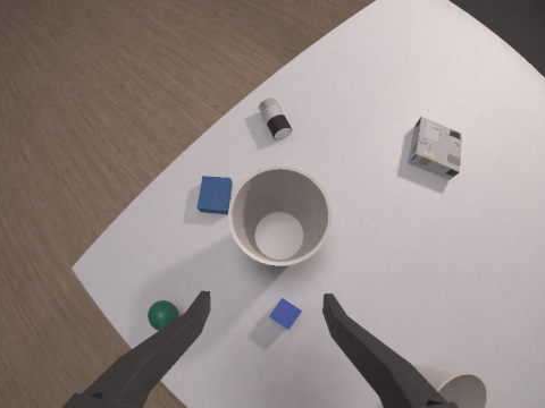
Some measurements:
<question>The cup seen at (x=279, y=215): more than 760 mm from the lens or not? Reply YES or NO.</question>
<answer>NO.</answer>
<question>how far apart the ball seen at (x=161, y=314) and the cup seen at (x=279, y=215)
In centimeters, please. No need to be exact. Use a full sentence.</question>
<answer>The cup seen at (x=279, y=215) lies at a distance from the ball seen at (x=161, y=314) of about 17 cm.</answer>
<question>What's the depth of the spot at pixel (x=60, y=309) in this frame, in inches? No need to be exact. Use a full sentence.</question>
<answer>The range from the camera to the spot at pixel (x=60, y=309) is 36 in.</answer>
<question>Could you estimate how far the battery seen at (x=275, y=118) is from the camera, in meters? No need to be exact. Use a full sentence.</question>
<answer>Along the camera's viewing axis, the battery seen at (x=275, y=118) is 0.37 m out.</answer>
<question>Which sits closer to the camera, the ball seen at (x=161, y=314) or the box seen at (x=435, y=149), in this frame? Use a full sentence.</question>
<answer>For the ball seen at (x=161, y=314) versus the box seen at (x=435, y=149), closer to the camera is the ball.</answer>
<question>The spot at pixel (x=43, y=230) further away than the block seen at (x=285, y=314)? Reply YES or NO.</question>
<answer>YES.</answer>
